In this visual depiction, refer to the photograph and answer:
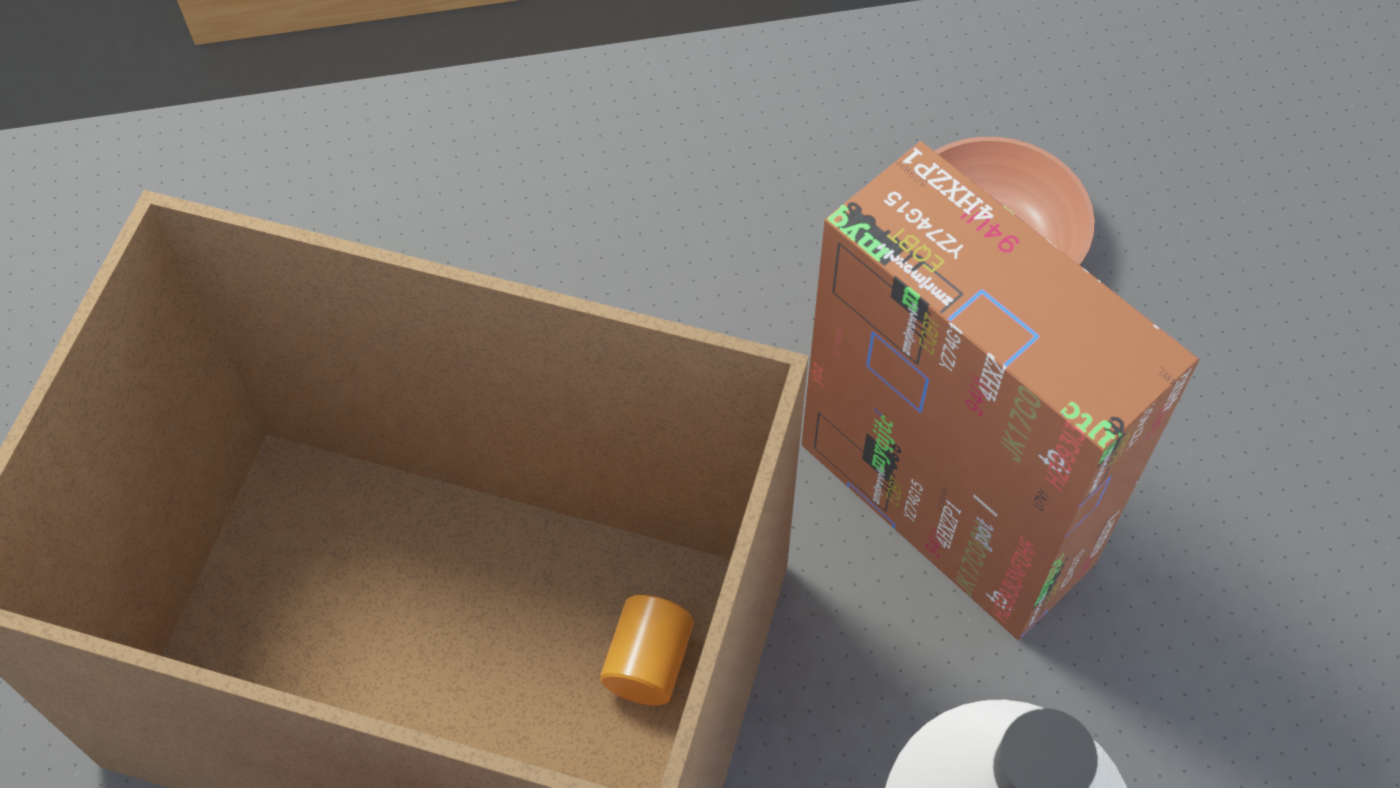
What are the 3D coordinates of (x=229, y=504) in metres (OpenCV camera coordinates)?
(-0.251, 0.059, 0.893)

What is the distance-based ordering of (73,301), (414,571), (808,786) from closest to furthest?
(808,786) < (414,571) < (73,301)

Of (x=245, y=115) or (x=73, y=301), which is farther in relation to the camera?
(x=245, y=115)

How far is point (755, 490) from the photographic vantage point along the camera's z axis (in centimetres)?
66.0

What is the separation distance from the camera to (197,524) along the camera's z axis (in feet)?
2.819

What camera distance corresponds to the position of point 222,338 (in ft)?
2.713

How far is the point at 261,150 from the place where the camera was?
1015 millimetres

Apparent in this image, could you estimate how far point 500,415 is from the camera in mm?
811

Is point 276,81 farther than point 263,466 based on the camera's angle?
Yes

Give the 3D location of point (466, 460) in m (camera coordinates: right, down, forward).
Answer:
(-0.121, 0.035, 0.869)

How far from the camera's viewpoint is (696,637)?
0.860 meters

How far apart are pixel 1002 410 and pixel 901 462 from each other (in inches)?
4.75

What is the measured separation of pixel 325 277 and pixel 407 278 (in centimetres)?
4.5

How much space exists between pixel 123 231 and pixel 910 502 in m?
0.399

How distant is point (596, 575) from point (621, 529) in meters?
0.029

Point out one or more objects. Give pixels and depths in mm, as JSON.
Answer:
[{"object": "cylinder", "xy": [647, 650], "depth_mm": 818}]

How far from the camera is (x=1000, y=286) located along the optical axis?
0.709 meters

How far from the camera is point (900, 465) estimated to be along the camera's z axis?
832 mm
